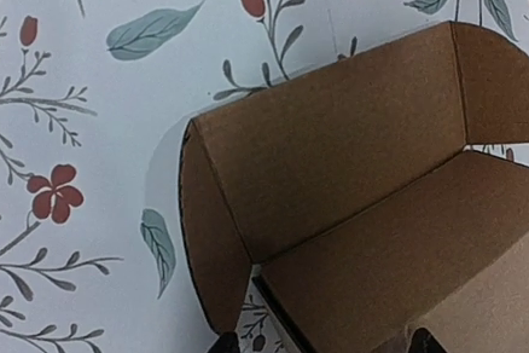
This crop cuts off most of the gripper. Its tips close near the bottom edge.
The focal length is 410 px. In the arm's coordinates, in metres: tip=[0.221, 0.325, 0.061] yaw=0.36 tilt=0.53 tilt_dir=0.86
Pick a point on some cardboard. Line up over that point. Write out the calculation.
Cardboard: at (335, 181)
Spot straight below the gripper: (309, 332)
Offset right in the picture ~ 0.030 m
Offset up in the picture ~ 0.027 m
Picture right, in the arm's axes = (cos(yaw), sin(yaw)) = (cos(0.36), sin(0.36)) = (0.936, 0.352)
Picture up, in the arm's axes = (-sin(yaw), cos(yaw)) = (-0.352, 0.936)
Move = offset right * picture right + offset up * picture up = 0.030 * (0.936, 0.352) + 0.027 * (-0.352, 0.936) = (0.019, 0.036) m
Target = tip + move = (0.221, 0.325) + (0.019, 0.036) = (0.240, 0.361) m
Length of the move = sqrt(0.019**2 + 0.036**2) = 0.041 m
Lined up before moving (within 0.02 m)? 0.041 >= 0.02, so no
